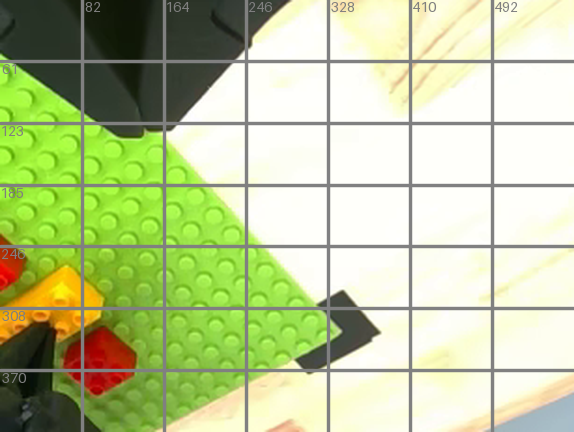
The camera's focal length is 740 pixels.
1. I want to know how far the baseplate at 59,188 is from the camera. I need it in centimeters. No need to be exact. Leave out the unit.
38
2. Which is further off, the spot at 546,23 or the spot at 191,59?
spot at 546,23
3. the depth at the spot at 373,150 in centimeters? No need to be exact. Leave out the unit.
39
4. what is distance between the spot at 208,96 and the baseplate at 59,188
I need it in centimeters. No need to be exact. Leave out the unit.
9
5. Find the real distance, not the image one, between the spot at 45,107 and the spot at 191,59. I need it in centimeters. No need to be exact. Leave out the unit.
30
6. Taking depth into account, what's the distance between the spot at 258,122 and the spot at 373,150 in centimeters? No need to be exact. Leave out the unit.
6
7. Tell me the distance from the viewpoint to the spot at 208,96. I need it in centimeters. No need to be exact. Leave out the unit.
36
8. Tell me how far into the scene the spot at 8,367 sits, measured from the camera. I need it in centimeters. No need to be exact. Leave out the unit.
37
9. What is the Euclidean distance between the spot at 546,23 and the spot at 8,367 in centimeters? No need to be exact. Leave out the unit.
31
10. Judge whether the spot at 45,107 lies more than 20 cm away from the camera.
Yep
